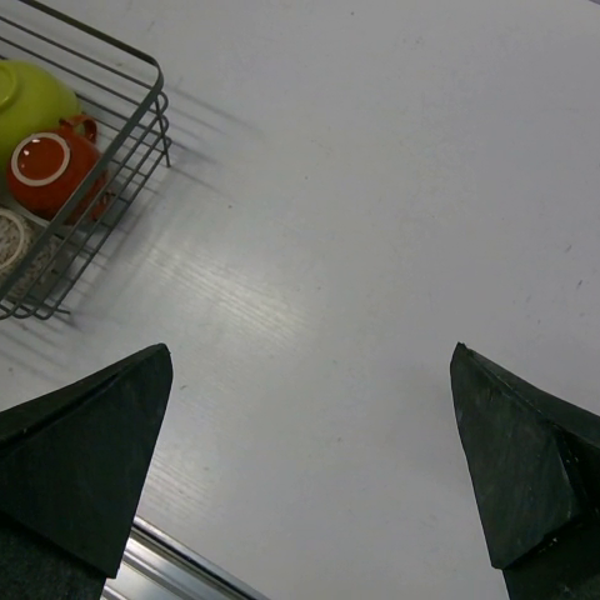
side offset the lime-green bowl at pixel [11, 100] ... Left 272 mm
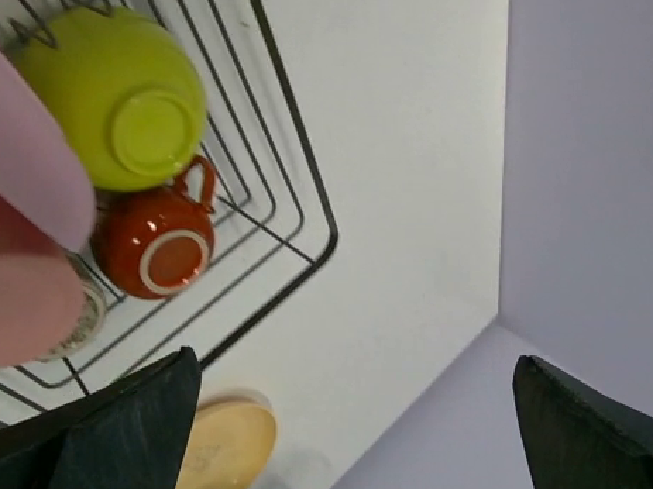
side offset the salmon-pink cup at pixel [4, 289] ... Left 153 mm
